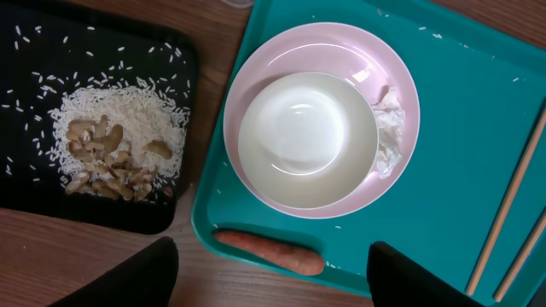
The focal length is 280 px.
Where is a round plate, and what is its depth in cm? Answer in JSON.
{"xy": [260, 68], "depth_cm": 25.3}
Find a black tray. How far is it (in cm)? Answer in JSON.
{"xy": [35, 196], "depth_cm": 28.4}
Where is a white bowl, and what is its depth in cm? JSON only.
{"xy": [308, 140], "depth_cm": 28.0}
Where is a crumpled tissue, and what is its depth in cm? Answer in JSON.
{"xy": [388, 136], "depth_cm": 26.5}
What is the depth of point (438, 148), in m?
0.293
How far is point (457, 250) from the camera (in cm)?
32.5
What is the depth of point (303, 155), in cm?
28.4
